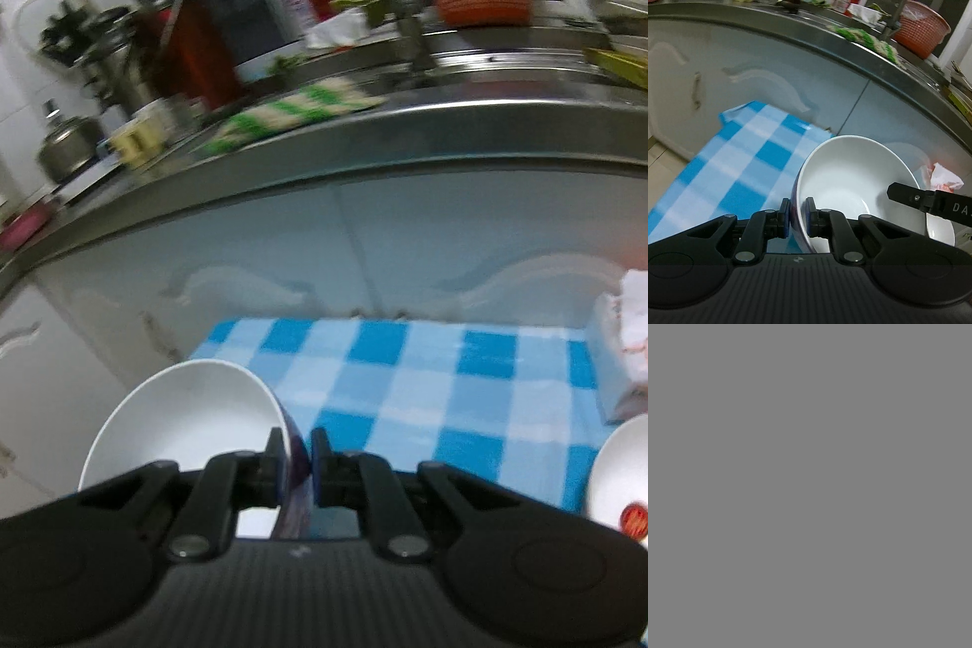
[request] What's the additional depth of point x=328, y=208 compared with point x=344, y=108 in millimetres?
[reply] 76mm
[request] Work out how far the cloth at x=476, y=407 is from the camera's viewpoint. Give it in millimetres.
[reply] 283mm
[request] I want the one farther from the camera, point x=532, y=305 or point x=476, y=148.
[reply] Point x=532, y=305
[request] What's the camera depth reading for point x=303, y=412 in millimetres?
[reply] 337mm
